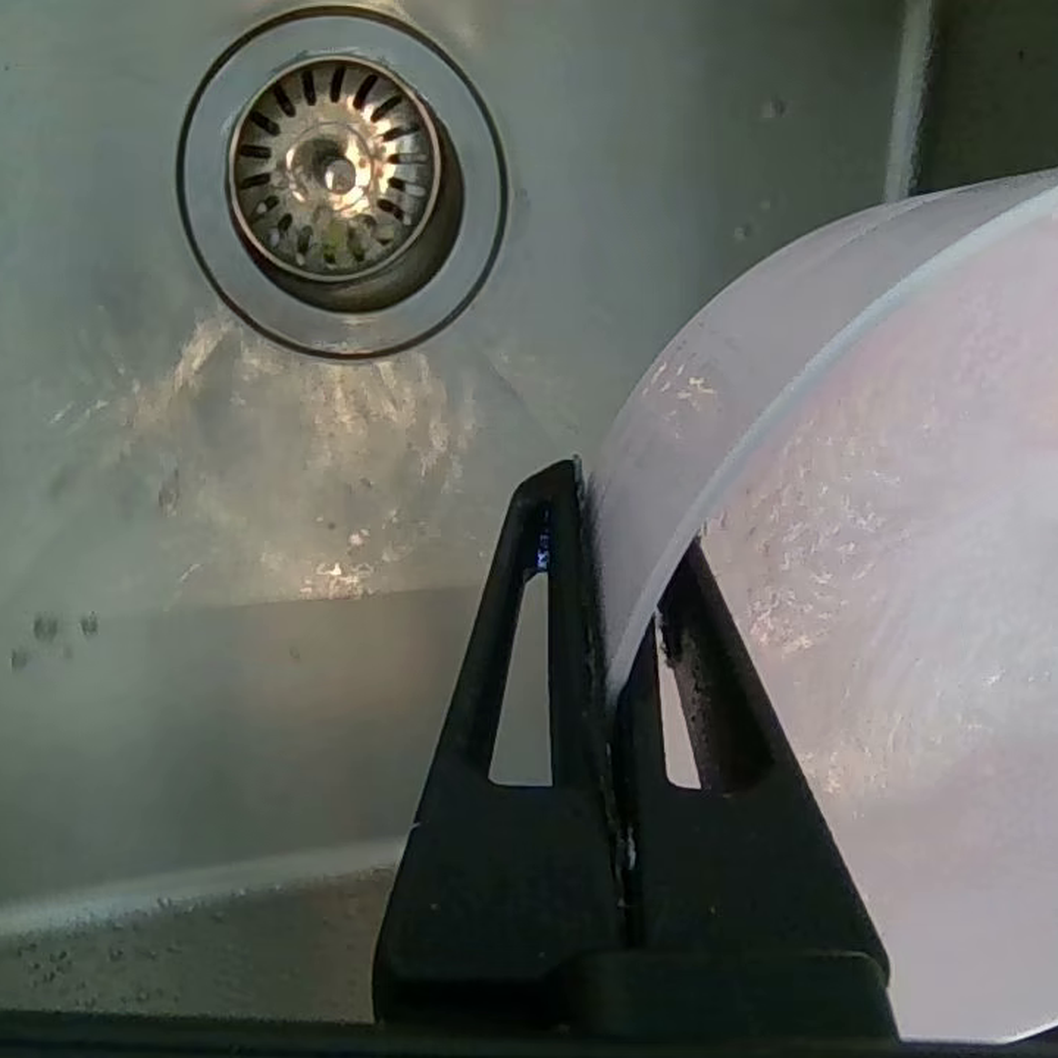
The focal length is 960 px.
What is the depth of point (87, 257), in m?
0.310
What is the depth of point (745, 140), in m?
0.372
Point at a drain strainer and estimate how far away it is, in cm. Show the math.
Pixel: (341, 181)
Edge pixels: (178, 183), (504, 183)
Apparent span = 504 - 178 = 326 px
True span ≈ 11.3 cm
Distance = focal length * true span / apparent span = 960 * 11.3 / 326 = 33.3 cm
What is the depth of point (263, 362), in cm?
33.8
